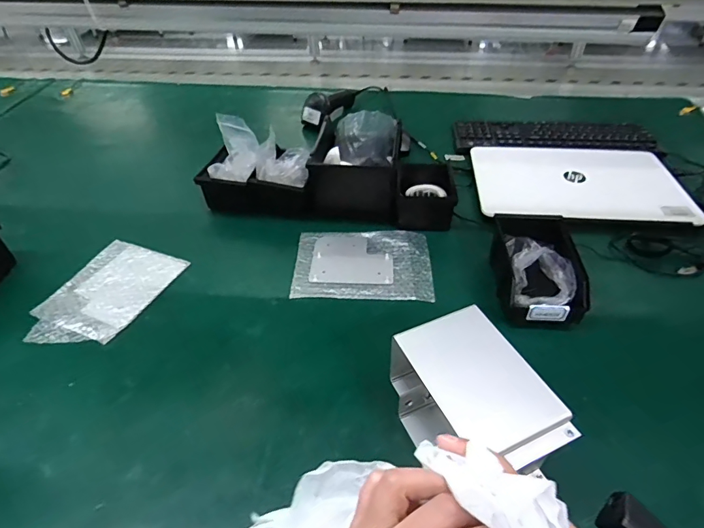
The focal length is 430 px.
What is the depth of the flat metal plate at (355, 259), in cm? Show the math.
Edge pixels: (312, 257), (393, 260)
Actual size: about 13.5 cm
Apparent size = sqrt((393 - 312)^2 + (260 - 257)^2) = 81 px
Depth = focal length * actual size / apparent size = 430 * 13.5 / 81 = 71.7 cm
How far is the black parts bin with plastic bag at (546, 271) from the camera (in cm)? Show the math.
Edge pixels: (539, 216), (539, 327)
Actual size: about 16.9 cm
Apparent size = 327 - 216 = 111 px
Depth = focal length * actual size / apparent size = 430 * 16.9 / 111 = 65.5 cm
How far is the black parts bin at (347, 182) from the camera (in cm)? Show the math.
Edge pixels: (326, 118), (326, 217)
Actual size: about 18.6 cm
Apparent size = 217 - 118 = 99 px
Depth = focal length * actual size / apparent size = 430 * 18.6 / 99 = 80.8 cm
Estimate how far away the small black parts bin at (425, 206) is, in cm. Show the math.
Edge pixels: (427, 164), (427, 230)
Actual size: about 12.3 cm
Apparent size = 230 - 164 = 66 px
Depth = focal length * actual size / apparent size = 430 * 12.3 / 66 = 80.1 cm
